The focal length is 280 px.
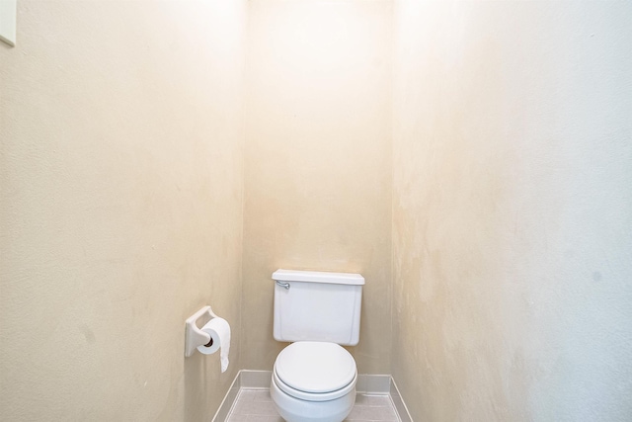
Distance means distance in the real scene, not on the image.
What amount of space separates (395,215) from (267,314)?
1.01 metres

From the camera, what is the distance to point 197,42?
1.14m

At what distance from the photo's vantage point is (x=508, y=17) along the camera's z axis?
73cm

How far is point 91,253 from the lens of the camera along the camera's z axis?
2.09ft

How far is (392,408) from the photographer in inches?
64.1

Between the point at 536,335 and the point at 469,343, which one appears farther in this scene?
the point at 469,343

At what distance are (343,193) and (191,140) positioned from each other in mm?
969

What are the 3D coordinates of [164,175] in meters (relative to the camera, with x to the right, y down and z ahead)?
(-0.49, -0.11, 0.91)

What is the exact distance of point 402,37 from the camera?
165 centimetres

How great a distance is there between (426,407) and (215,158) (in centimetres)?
144

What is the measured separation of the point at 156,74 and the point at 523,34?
1.00 meters

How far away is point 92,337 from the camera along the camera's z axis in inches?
25.1

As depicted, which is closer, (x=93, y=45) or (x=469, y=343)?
(x=93, y=45)

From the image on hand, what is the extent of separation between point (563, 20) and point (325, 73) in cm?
141

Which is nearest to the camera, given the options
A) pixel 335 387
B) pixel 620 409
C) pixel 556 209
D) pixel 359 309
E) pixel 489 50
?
pixel 620 409

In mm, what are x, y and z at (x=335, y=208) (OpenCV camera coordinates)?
(122, -19, 1782)

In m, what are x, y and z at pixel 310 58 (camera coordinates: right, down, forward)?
(-0.03, -0.98, 1.82)

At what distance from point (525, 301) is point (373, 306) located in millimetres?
1209

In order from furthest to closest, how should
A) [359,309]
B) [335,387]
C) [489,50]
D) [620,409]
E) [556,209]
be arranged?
[359,309] > [335,387] > [489,50] > [556,209] > [620,409]

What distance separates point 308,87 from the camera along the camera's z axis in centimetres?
181

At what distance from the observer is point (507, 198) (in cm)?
72

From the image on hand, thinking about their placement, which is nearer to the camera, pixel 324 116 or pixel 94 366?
pixel 94 366

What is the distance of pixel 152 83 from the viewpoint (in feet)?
2.78
